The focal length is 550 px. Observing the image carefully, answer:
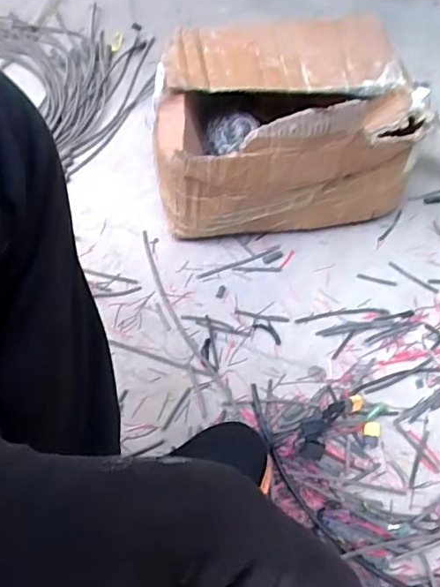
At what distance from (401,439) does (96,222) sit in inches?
17.96

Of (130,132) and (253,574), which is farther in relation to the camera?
(130,132)

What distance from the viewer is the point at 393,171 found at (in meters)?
0.676

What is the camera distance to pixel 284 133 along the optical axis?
22.98 inches

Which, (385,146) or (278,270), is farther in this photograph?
(278,270)

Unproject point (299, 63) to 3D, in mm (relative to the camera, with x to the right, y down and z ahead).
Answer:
(100, -291, 699)

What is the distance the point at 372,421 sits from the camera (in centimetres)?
61.1

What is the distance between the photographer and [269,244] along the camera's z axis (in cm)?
72.0

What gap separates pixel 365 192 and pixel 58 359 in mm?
470

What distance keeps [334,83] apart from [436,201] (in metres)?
0.218

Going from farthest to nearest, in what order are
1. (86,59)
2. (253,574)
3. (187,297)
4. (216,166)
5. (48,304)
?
(86,59) → (187,297) → (216,166) → (48,304) → (253,574)

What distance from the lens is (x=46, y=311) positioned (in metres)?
0.334

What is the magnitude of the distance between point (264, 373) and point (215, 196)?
0.212 meters

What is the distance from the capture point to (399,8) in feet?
3.305

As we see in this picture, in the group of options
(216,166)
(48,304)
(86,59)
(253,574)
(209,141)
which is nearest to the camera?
(253,574)

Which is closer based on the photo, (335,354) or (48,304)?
(48,304)

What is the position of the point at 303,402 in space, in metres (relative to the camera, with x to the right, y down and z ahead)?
(0.094, 0.122, 0.624)

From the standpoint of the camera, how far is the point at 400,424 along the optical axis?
0.617 m

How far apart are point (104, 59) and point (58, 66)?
0.243 feet

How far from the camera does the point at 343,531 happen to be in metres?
0.553

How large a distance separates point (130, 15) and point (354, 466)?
0.794 meters

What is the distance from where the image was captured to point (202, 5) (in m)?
0.951

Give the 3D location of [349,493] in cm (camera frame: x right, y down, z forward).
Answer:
(13.5, 20.9, 57.8)
